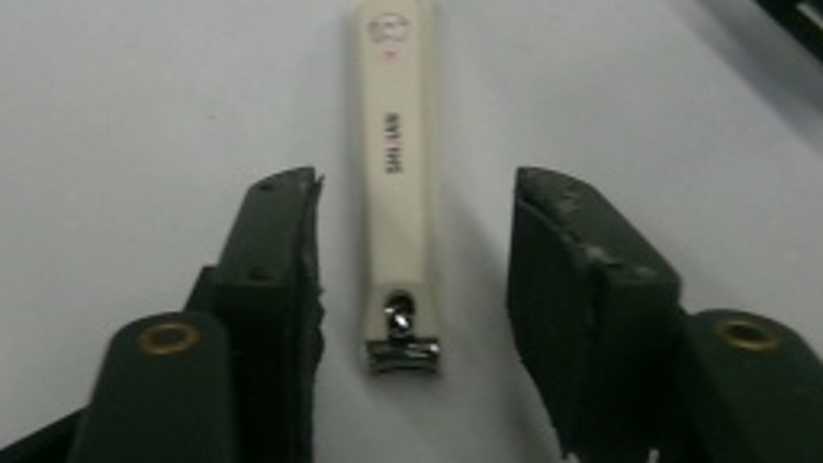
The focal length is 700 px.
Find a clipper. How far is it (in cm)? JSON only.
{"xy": [393, 14], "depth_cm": 12.8}
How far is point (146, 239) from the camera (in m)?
0.12
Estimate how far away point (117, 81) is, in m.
0.14
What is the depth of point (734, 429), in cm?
5.9
